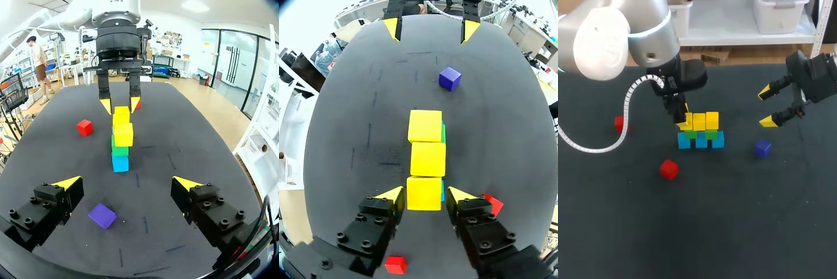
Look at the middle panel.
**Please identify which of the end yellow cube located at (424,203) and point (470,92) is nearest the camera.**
end yellow cube located at (424,203)

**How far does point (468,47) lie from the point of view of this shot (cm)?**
25.4

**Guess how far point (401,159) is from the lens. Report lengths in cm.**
19.8

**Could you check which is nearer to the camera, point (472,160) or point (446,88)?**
point (472,160)

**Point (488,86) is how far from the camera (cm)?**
21.6

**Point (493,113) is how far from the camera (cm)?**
20.1

